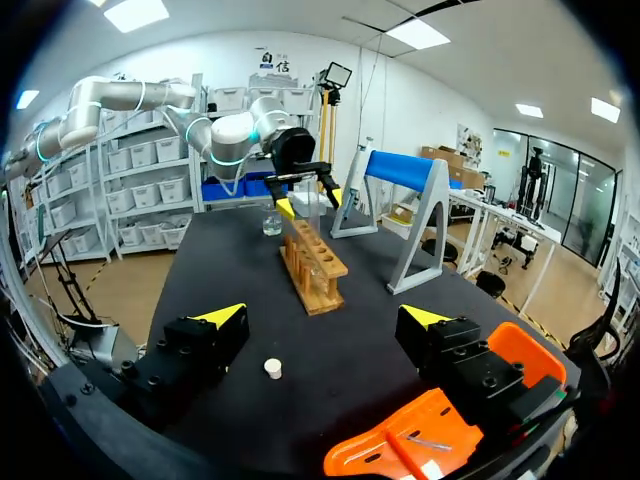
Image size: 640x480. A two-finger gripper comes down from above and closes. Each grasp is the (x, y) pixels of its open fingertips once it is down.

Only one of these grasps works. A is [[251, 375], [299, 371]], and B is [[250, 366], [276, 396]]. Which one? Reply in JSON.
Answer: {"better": "A", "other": "slips"}

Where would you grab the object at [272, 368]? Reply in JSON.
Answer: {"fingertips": [[259, 375], [290, 368]]}

